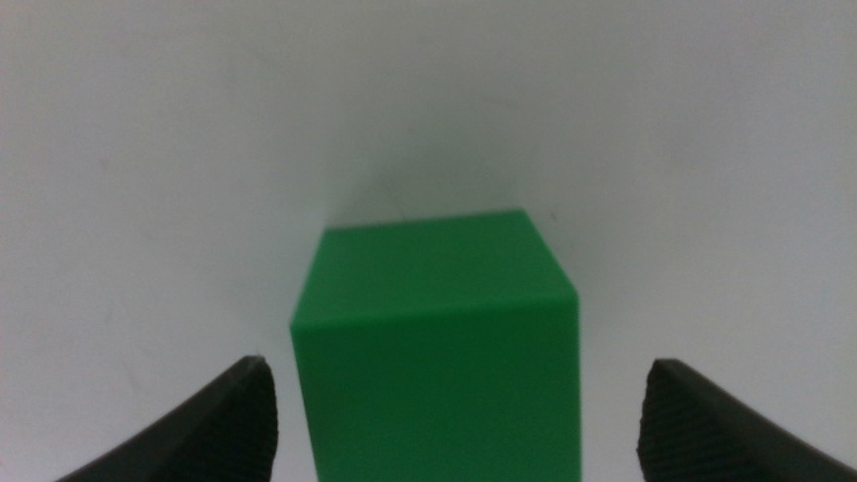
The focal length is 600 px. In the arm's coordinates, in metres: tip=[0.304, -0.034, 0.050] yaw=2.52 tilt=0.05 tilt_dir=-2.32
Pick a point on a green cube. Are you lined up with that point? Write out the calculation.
Green cube: at (435, 350)
Going straight down, the gripper lands at: (461, 402)
Offset right in the image ~ -0.006 m
Offset up in the image ~ 0.017 m
Image right, in the arm's axes = (cos(yaw), sin(yaw)) = (cos(2.52), sin(2.52)) = (-0.813, 0.582)
Image up, in the arm's axes = (-sin(yaw), cos(yaw)) = (-0.582, -0.813)
Move = offset right * image right + offset up * image up = -0.006 * (-0.813, 0.582) + 0.017 * (-0.582, -0.813) = (-0.005, -0.017) m
New position = tip + move = (0.304, -0.034) + (-0.005, -0.017) = (0.299, -0.051) m
Distance to move = sqrt((-0.005)**2 + (-0.017)**2) = 0.018 m
Lined up (within 0.02 m)? 0.018 < 0.02, so yes
